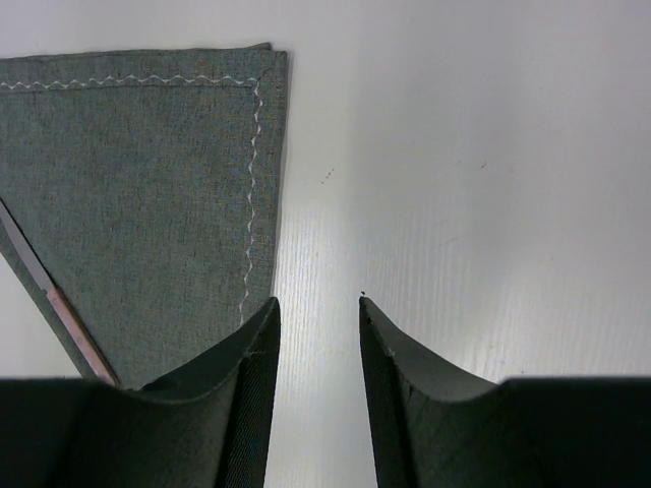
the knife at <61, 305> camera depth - 0.383 m
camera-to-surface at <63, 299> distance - 0.384 m
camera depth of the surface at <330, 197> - 0.292 m
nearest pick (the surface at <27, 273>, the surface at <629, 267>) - the surface at <629, 267>
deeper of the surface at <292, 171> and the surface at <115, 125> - the surface at <115, 125>
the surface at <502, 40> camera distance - 0.246 m
